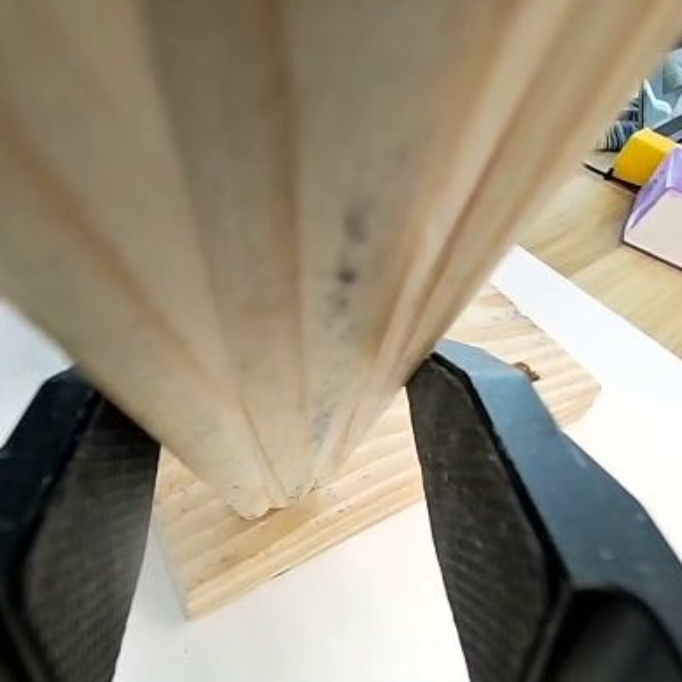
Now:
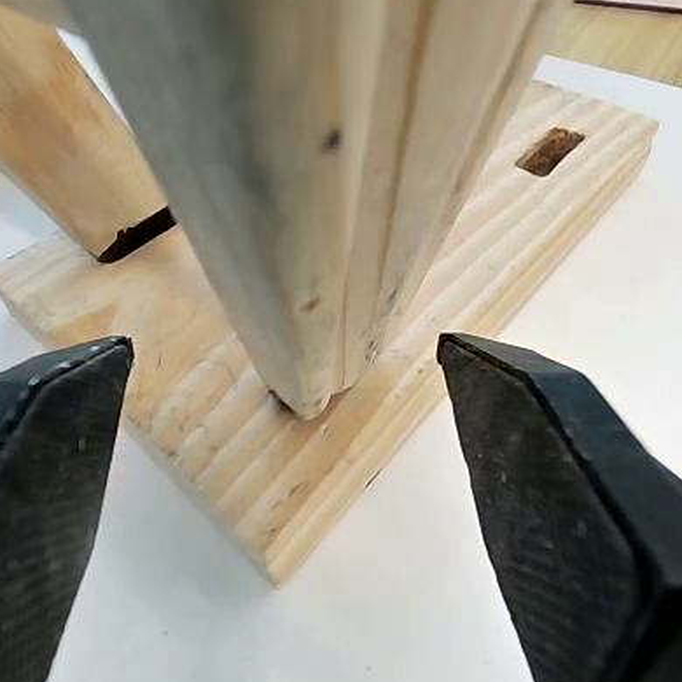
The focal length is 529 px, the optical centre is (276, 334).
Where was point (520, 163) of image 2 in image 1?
hidden
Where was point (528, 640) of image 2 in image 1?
on the gripper
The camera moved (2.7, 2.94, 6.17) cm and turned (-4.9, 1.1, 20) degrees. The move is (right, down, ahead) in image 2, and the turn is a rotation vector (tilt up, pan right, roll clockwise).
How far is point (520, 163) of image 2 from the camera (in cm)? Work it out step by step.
Same point in image 1: hidden, so can't triangulate
Depth by eye ≈ 20.4 cm
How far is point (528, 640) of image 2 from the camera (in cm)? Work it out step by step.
Same point in image 1: it moves with the camera, so can't triangulate
Depth by eye ≈ 7.0 cm
